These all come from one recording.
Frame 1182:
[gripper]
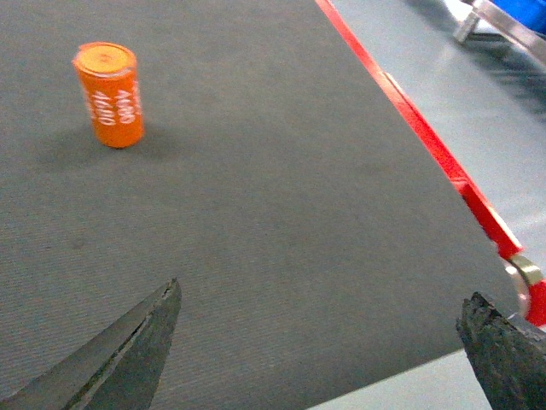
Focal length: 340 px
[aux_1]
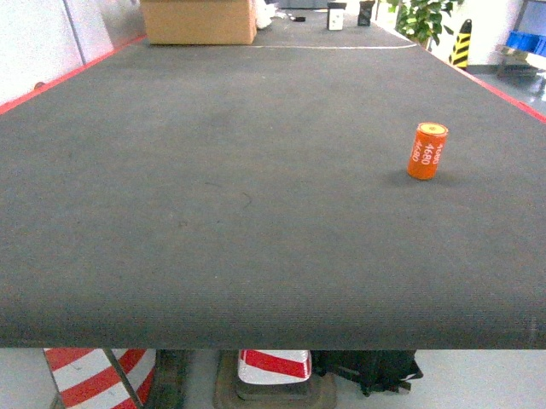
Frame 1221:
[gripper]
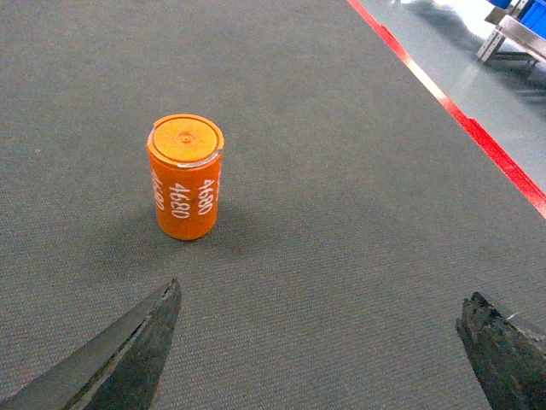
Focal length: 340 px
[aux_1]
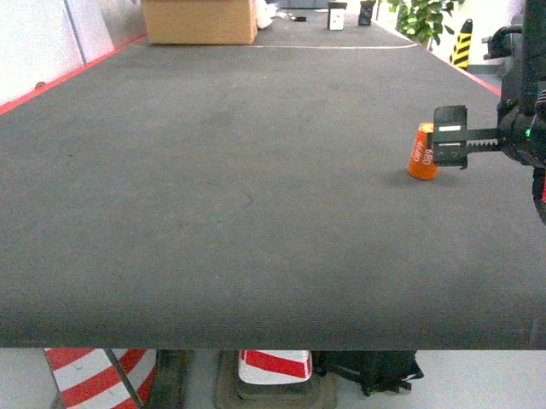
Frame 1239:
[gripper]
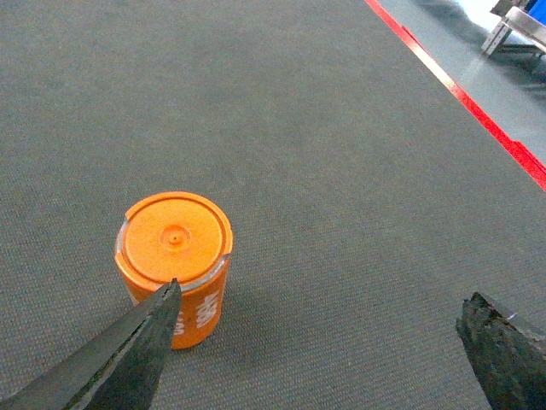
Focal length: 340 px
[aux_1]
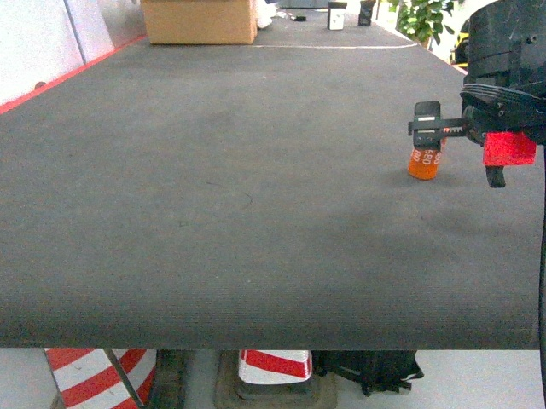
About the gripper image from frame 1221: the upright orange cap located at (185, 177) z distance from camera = 18 cm
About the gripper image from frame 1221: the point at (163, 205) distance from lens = 21 cm
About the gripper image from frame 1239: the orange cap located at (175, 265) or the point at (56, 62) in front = the orange cap located at (175, 265)
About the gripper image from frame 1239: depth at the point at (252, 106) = 31 cm
